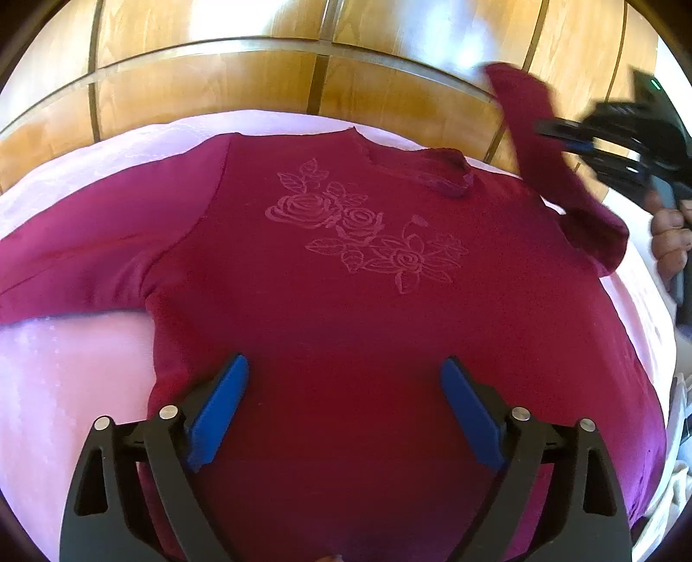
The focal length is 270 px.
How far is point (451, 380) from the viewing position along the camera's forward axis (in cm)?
10.3

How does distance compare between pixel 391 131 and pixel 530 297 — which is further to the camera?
pixel 391 131

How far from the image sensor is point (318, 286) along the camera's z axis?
13.5cm

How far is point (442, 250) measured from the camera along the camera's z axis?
172mm

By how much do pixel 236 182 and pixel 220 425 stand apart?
0.508 ft

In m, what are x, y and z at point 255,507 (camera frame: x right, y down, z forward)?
(-0.033, 0.081, 0.069)

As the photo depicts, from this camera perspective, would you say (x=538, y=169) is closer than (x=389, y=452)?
No

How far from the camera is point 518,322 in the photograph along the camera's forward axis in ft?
0.492

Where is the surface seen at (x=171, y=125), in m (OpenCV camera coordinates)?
(-0.247, -0.231, 0.267)

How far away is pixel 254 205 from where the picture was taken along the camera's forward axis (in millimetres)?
158

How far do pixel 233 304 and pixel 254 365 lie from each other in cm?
3.1

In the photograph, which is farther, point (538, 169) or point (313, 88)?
point (313, 88)

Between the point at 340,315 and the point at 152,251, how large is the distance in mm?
111

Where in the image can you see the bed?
(65, 389)

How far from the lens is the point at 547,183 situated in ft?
0.547

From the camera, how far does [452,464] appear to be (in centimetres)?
9.1

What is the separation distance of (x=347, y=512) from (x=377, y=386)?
0.057m

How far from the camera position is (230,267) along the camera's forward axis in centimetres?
13.0
